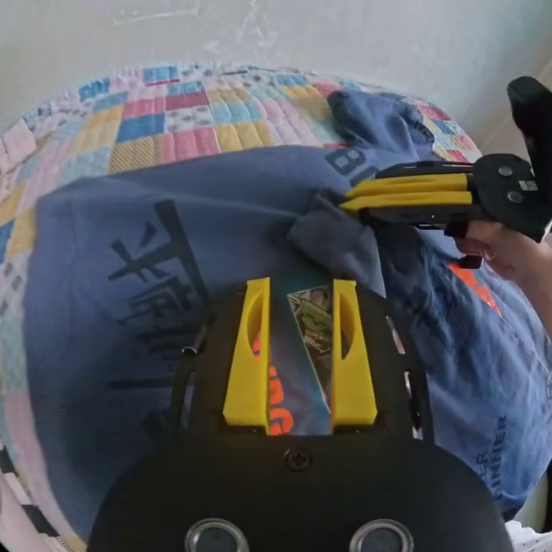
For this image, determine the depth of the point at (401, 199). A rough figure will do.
14 cm
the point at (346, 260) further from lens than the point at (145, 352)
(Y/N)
Y
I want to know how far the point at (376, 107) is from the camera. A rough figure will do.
29 cm
